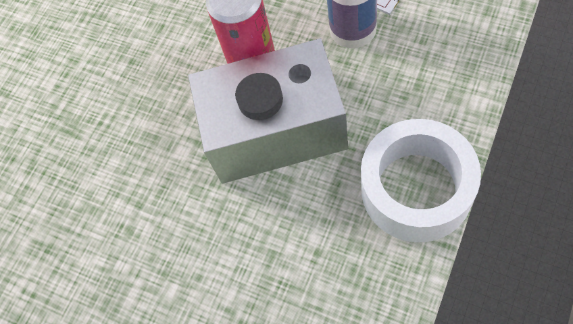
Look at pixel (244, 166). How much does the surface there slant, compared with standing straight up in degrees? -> 0
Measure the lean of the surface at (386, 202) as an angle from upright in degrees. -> 90
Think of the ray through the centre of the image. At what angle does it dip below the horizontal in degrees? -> 65
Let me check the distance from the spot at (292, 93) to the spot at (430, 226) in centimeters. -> 17.8
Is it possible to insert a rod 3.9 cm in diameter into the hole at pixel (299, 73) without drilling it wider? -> Nope
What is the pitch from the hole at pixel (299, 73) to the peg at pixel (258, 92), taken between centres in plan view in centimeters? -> 4.6
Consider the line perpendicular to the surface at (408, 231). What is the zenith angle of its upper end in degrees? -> 90
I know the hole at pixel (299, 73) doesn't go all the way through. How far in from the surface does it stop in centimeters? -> 2.1
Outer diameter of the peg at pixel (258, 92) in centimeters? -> 4.4
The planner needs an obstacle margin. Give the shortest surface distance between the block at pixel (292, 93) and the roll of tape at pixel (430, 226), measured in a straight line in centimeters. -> 2.7
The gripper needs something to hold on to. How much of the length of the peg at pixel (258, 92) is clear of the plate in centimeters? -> 1.4
